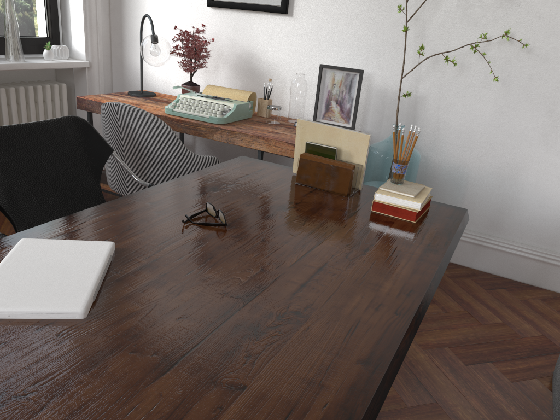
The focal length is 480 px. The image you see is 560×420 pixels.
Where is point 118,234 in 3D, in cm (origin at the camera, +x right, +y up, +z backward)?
(-44, -4, -133)

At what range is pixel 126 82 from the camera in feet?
13.2

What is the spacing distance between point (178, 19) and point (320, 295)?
10.2 ft

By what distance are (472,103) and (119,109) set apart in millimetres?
1979

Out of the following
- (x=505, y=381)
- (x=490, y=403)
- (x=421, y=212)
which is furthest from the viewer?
(x=505, y=381)

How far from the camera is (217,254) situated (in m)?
1.28

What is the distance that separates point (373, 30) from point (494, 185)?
3.92 ft

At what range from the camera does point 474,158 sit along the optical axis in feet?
9.62

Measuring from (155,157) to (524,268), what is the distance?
2.28 m

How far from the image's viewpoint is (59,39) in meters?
3.84

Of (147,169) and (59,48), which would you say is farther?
(59,48)

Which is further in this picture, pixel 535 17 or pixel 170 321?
pixel 535 17

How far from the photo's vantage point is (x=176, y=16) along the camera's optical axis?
11.8 feet

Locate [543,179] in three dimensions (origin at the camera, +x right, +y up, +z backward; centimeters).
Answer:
(152, 24, -279)

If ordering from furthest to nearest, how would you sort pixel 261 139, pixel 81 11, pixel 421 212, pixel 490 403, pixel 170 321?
pixel 81 11
pixel 261 139
pixel 490 403
pixel 421 212
pixel 170 321

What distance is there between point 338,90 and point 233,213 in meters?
1.73

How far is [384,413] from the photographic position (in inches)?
72.5

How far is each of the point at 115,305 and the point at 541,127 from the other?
8.47 ft

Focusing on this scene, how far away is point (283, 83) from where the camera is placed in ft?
11.1

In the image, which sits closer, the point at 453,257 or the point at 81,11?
the point at 453,257

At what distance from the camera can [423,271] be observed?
1302mm

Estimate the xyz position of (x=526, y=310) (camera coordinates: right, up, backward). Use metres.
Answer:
(1.36, -0.49, -2.67)

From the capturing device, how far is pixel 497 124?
282 cm
